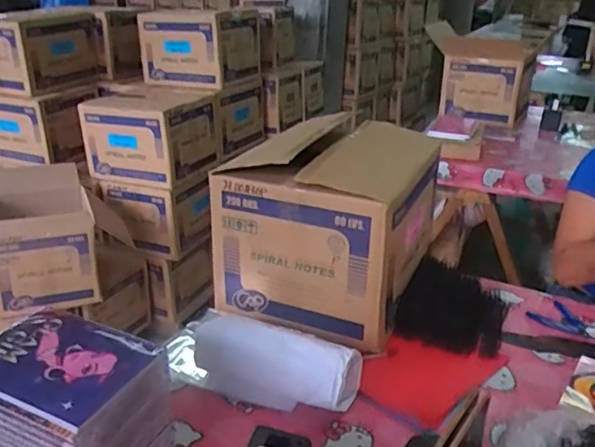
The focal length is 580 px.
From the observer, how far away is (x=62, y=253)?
2098mm

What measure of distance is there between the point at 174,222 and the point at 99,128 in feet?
1.829

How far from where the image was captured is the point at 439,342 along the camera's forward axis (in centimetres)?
111.4

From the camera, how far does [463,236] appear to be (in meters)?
2.719

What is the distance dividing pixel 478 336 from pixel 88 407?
0.770m

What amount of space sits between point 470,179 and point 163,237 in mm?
1313

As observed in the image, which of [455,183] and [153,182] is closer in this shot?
[455,183]

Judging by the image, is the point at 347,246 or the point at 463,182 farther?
the point at 463,182

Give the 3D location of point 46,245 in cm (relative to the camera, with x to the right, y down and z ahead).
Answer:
(-89.8, 7.7, 205.7)

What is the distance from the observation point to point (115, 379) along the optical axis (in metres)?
0.633

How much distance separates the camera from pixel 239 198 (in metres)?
1.077

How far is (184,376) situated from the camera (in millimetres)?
991

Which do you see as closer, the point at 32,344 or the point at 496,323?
the point at 32,344

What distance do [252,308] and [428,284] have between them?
0.385 meters

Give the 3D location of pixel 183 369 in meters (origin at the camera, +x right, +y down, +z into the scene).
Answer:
(-0.200, 0.255, 1.013)

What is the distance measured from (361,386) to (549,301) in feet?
1.760

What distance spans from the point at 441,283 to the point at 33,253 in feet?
4.788

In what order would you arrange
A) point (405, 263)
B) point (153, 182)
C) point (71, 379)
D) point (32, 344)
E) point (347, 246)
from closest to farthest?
1. point (71, 379)
2. point (32, 344)
3. point (347, 246)
4. point (405, 263)
5. point (153, 182)

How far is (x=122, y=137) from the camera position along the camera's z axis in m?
2.612

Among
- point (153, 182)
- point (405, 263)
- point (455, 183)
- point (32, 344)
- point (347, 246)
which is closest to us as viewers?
point (32, 344)

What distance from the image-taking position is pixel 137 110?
110.85 inches

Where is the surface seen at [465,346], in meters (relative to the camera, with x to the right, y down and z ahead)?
(0.314, 0.230, 1.101)

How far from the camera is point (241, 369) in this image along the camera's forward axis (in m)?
0.962
